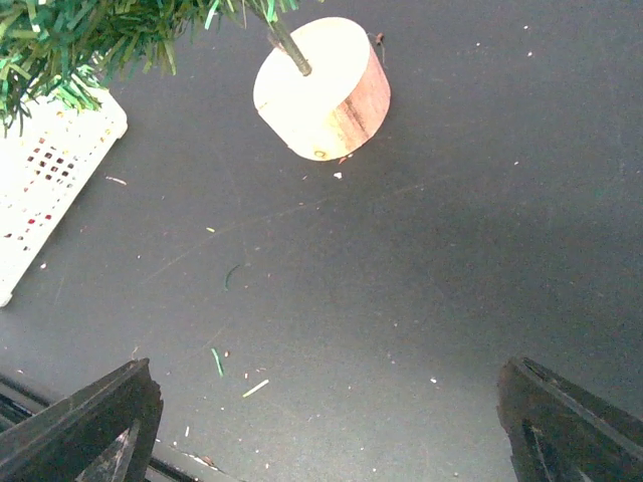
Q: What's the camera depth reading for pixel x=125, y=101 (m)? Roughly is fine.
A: Roughly 0.49 m.
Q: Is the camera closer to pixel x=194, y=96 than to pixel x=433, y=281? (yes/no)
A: No.
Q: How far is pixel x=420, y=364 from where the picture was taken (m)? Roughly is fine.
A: Roughly 0.23 m.
